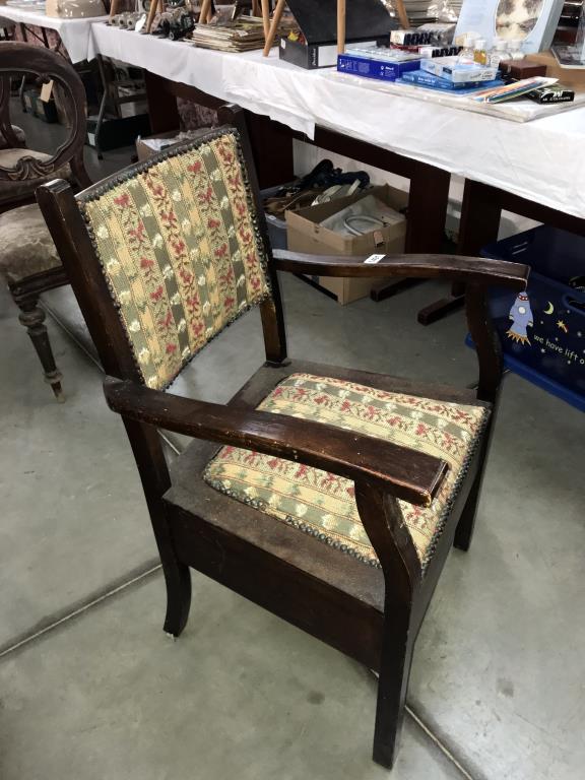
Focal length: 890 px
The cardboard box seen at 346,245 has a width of 35 centimeters.
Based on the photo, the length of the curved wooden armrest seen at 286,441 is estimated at 44 centimeters.
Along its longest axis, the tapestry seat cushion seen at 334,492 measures 42 centimeters.
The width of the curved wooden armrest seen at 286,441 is 5 centimeters.
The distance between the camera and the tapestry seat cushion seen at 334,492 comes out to 132 centimeters.
